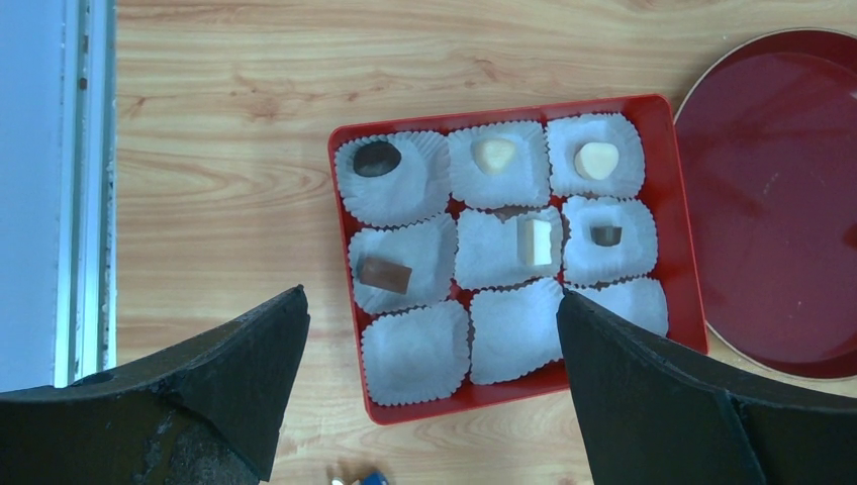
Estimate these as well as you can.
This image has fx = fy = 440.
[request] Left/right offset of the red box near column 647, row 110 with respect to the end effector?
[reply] right by 6.5 in
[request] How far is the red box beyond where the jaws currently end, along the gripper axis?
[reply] about 8.4 in
